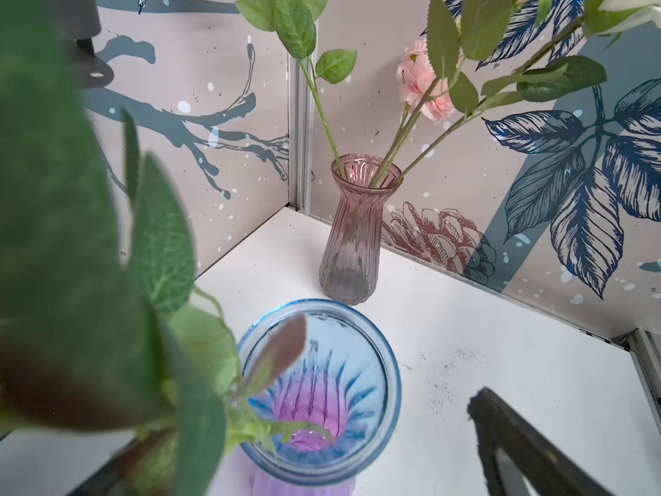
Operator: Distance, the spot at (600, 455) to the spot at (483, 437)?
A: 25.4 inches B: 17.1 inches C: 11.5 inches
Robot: B
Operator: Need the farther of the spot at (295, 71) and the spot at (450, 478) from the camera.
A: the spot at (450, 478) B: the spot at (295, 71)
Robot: B
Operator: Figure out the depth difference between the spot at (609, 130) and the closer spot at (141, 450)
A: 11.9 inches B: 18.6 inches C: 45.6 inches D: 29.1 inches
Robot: A
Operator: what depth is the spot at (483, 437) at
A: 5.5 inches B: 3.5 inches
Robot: B
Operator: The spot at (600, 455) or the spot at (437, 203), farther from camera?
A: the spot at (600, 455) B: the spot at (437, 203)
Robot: B
